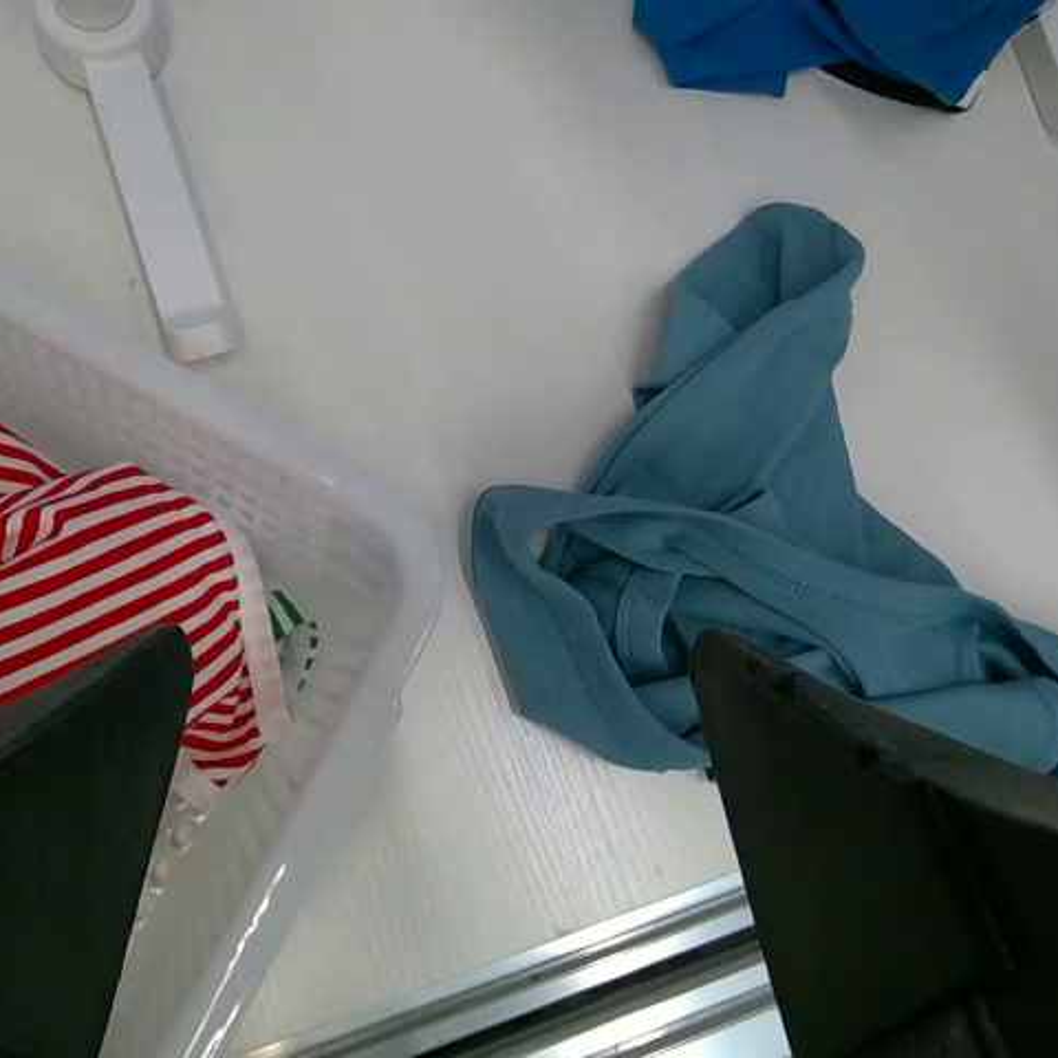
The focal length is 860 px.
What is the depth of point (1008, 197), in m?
0.466
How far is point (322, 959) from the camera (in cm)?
35.1
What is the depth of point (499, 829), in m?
0.369
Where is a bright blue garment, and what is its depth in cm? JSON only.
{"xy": [724, 45], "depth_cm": 45.1}
